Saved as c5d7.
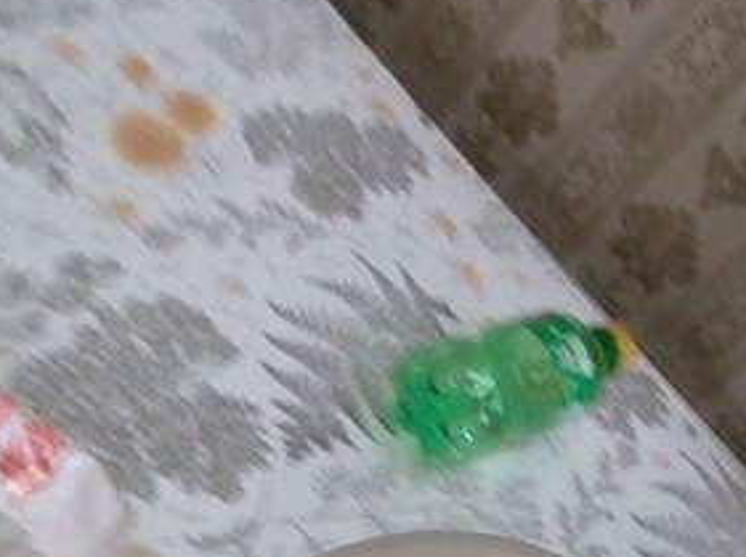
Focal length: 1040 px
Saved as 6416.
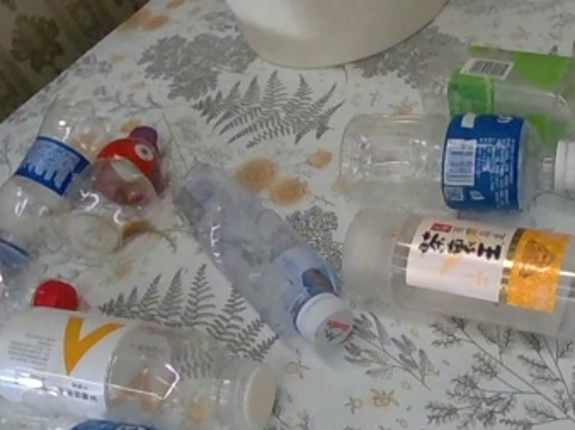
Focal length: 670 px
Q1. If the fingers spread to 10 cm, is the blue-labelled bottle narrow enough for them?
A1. Yep.

